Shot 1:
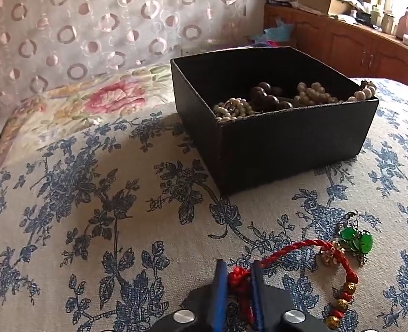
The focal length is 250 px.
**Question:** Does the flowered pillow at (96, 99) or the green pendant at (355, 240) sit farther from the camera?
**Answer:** the flowered pillow

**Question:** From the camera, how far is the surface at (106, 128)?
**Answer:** 24.5 centimeters

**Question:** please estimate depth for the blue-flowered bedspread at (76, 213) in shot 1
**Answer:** 16.4 centimeters

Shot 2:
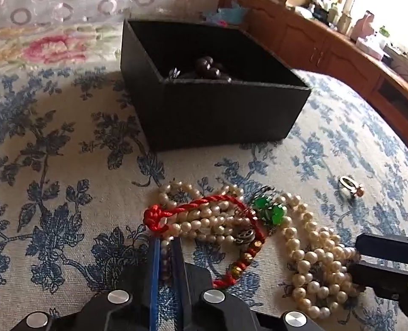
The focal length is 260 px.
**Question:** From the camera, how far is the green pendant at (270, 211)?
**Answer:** 15.5 centimeters

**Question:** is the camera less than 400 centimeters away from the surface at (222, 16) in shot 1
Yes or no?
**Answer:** yes

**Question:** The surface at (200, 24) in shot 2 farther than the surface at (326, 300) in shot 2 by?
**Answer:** 10.7 centimeters

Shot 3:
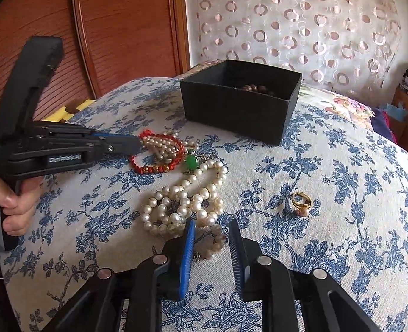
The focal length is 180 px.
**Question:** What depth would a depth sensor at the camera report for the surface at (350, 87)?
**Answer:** 133.7 centimeters

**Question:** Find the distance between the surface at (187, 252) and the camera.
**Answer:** 8.3 centimeters

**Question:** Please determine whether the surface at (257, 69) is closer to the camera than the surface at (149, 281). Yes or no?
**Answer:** no

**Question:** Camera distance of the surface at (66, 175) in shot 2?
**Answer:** 14.7 centimeters

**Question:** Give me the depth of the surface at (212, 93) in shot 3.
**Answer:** 18.9 centimeters

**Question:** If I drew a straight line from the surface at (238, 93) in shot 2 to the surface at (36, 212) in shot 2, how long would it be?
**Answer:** 14.5 centimeters

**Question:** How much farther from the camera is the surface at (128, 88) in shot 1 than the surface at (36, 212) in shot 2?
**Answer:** 91.2 centimeters

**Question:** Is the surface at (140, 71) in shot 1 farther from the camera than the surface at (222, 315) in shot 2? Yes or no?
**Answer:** yes

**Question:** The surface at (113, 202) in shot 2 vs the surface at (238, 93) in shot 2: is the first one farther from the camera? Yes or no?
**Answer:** no

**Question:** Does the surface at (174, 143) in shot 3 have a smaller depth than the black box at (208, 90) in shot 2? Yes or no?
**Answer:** no

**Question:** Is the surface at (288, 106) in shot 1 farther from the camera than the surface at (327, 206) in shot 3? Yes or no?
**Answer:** yes

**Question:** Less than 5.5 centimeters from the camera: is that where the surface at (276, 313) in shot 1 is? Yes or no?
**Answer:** no

